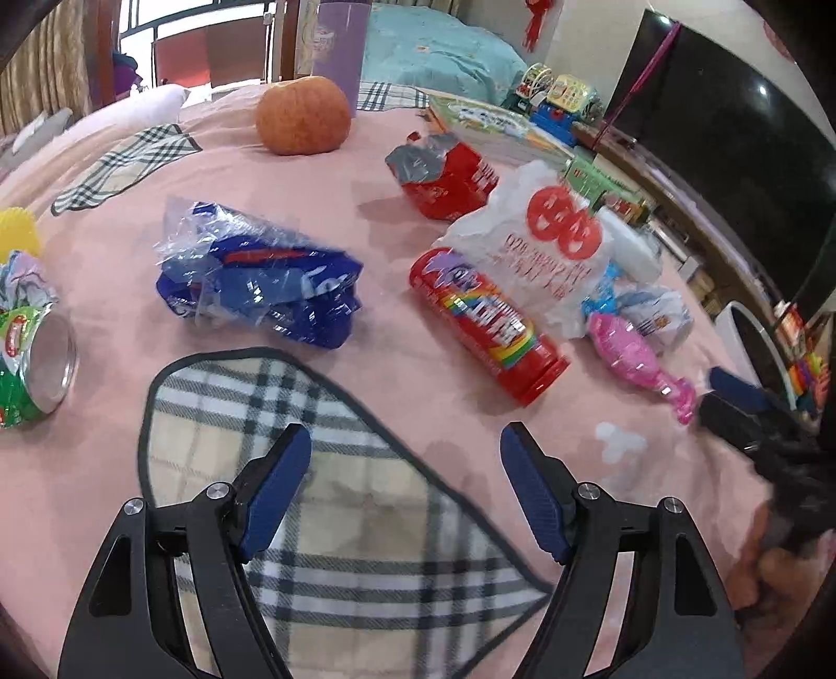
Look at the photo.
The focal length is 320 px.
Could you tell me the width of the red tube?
2.8 centimeters

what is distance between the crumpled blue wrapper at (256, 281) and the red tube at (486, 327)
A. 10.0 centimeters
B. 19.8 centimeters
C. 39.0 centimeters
A

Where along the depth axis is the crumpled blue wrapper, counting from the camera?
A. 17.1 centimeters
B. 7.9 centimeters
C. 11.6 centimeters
C

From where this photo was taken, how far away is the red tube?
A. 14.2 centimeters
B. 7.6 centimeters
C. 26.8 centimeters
A

